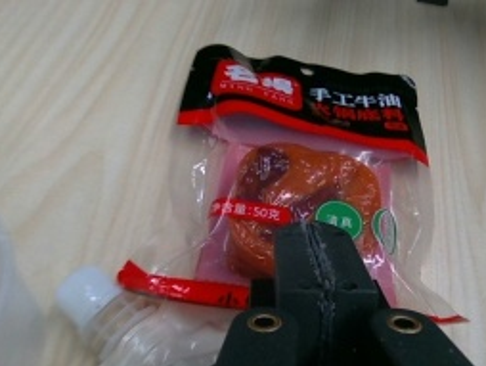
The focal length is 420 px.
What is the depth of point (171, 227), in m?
0.16
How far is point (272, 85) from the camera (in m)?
0.19
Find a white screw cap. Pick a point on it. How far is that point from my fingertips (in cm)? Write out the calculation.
Where the fingertips would meet: at (307, 258), depth ≈ 11.4 cm
White screw cap: at (87, 290), depth ≈ 12.9 cm
Ahead = object depth − fingertip depth = 12.9 − 11.4 = 1.5 cm
Right of the fingertips ≈ -6.7 cm
Down from the fingertips ≈ 1.1 cm
Distance = √(ahead² + right² + down²) = √(1.5² + (-6.7)² + 1.1²) = 7.0 cm
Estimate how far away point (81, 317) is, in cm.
12.6
